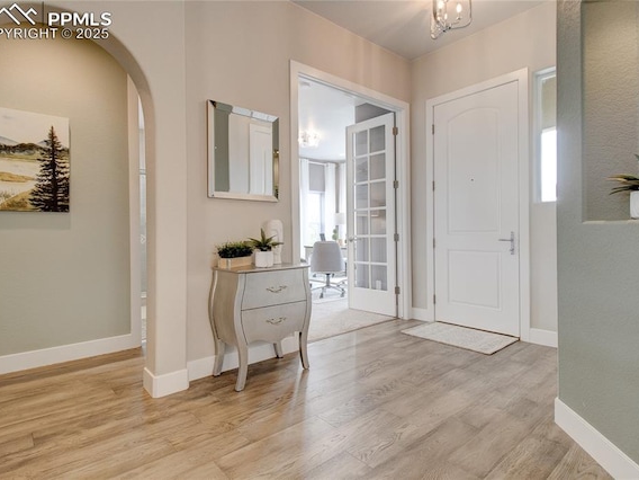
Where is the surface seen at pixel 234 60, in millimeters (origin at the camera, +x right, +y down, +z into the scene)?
(-648, -1377, 2784)

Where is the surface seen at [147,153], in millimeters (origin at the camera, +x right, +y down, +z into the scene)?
(-1121, -564, 2397)

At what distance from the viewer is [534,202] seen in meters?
3.25

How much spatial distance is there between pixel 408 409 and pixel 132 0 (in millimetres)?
2903

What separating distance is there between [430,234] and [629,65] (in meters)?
2.50

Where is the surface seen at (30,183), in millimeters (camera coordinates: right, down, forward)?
(-2246, -443, 2881)

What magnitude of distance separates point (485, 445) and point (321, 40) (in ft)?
11.2

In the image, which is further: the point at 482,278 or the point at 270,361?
the point at 482,278

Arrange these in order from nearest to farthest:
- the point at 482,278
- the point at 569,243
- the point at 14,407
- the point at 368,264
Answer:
the point at 569,243
the point at 14,407
the point at 482,278
the point at 368,264

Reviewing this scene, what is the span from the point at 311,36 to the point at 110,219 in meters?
2.45

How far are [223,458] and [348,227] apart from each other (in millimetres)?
3492

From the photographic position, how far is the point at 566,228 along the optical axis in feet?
5.93

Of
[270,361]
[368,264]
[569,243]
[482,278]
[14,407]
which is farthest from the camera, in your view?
[368,264]

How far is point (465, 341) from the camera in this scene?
330 centimetres

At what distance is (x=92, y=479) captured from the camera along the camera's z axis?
153 centimetres

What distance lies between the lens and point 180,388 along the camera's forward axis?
7.81 feet

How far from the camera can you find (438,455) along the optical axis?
5.36 feet

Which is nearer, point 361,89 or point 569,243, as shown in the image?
point 569,243

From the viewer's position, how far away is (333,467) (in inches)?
61.9

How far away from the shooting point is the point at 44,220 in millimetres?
2952

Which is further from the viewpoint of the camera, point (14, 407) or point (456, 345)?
point (456, 345)

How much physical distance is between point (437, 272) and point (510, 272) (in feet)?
2.58

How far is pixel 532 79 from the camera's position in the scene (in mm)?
3256
